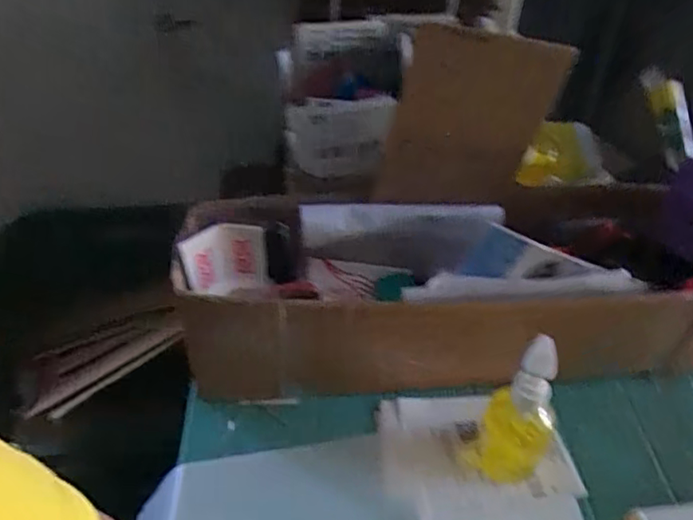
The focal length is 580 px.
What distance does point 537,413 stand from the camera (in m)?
0.53

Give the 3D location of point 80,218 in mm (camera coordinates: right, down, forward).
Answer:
(-430, -68, 978)

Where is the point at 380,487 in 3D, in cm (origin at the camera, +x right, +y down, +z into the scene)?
(3.3, 21.5, 54.9)

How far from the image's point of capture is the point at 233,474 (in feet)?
1.83

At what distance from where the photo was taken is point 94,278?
39.62 inches

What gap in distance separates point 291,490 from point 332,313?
0.17 meters

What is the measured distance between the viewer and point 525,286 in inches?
20.88

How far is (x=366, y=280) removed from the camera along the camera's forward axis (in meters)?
0.69

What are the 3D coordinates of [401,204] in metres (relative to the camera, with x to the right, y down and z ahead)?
(0.058, -0.058, 0.606)

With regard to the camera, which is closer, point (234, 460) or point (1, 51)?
point (234, 460)

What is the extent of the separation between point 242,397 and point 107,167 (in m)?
0.52

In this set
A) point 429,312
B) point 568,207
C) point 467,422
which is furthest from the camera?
point 568,207

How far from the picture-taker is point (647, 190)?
2.135 ft

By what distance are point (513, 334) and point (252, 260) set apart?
26.9 centimetres

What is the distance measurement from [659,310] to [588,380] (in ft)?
0.39

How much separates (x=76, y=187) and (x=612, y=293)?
808mm

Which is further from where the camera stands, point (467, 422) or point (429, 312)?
point (467, 422)

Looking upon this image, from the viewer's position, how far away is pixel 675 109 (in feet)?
2.08

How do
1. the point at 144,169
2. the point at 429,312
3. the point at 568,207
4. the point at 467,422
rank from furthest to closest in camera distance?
1. the point at 144,169
2. the point at 568,207
3. the point at 467,422
4. the point at 429,312

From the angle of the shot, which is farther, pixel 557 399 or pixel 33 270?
pixel 33 270

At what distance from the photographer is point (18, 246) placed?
98.7 cm

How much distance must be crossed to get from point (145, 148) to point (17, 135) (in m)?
0.17

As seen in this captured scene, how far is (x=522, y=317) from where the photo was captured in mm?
548
